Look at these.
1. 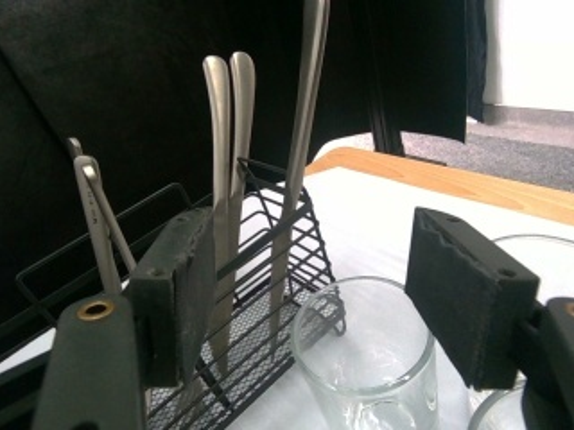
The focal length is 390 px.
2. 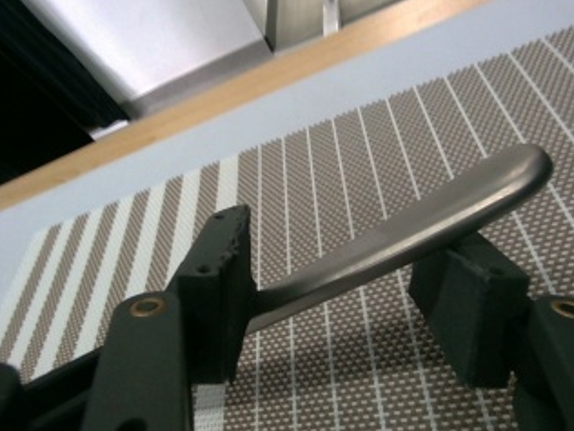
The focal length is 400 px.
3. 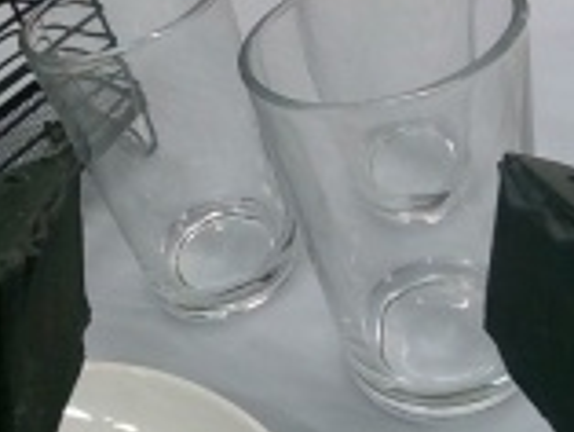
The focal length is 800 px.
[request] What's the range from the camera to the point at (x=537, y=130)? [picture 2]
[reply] approximately 131 mm
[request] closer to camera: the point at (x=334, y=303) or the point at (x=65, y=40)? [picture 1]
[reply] the point at (x=334, y=303)
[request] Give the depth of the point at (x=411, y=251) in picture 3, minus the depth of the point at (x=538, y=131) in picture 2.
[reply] 53 mm
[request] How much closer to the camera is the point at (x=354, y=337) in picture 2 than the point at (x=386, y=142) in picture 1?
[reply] 1389 mm
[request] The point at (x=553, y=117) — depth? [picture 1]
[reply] approximately 1562 mm
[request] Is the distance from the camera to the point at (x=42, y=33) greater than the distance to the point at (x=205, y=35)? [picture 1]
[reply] no
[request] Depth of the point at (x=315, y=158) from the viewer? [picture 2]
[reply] approximately 172 mm
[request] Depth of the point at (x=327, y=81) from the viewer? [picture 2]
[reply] approximately 202 mm
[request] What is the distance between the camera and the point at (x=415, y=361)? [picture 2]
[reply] approximately 108 mm
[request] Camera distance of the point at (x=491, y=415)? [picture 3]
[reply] approximately 224 mm
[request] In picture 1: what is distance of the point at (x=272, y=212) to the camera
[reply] approximately 475 mm
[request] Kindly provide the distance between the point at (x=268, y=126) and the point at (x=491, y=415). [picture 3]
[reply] approximately 107 mm
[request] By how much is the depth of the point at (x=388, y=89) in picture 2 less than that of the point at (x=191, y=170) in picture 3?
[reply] 54 mm
